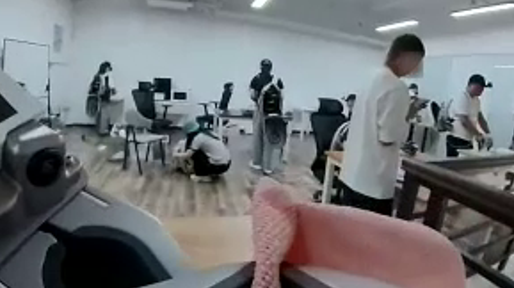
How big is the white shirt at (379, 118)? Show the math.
Real size ≈ 68.9 cm
Edges: (363, 195), (390, 70)
Apparent size = √((390 - 363)² + (195 - 70)²) = 128 px
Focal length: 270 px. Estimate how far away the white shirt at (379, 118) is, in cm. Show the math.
Depth = focal length · real size / apparent size = 270 · 68.9 / 128 = 145.3 cm
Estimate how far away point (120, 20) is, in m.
5.269
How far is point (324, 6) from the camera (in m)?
6.097
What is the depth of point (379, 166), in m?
1.358
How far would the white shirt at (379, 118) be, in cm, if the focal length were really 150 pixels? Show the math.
Depth = focal length · real size / apparent size = 150 · 68.9 / 128 = 80.7 cm
